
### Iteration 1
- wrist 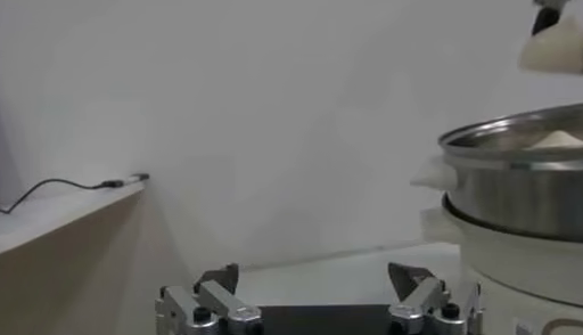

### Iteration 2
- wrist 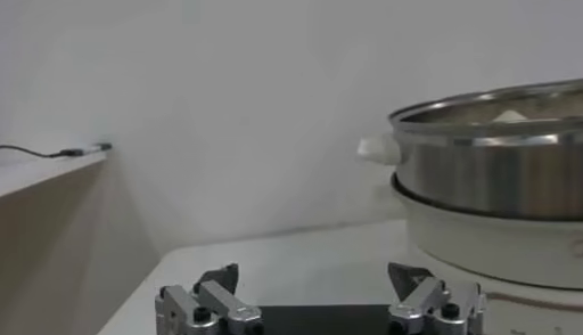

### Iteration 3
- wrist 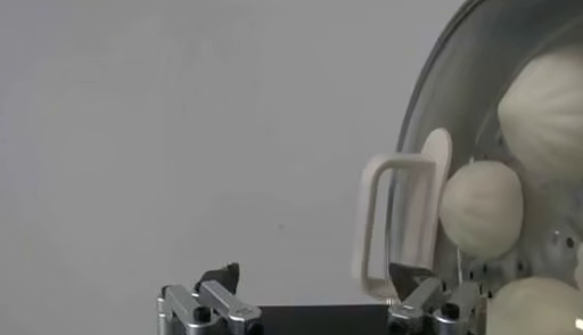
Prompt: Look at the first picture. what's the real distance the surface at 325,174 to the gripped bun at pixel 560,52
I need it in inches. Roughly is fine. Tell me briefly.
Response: Best guess: 16 in.

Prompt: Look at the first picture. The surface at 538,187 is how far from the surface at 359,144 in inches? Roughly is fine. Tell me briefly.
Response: Somewhere around 16 in.

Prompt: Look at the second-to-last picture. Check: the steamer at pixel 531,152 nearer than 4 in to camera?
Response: no

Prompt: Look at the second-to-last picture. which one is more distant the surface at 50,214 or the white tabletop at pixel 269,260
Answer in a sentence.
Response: The surface at 50,214 is deeper.

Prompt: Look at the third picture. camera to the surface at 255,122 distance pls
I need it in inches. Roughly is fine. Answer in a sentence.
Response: I'd estimate 20 in.

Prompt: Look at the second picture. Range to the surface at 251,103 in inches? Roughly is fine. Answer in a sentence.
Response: I'd estimate 27 in.

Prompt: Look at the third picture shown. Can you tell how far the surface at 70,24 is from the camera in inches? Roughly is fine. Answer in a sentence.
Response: I'd say 20 in.

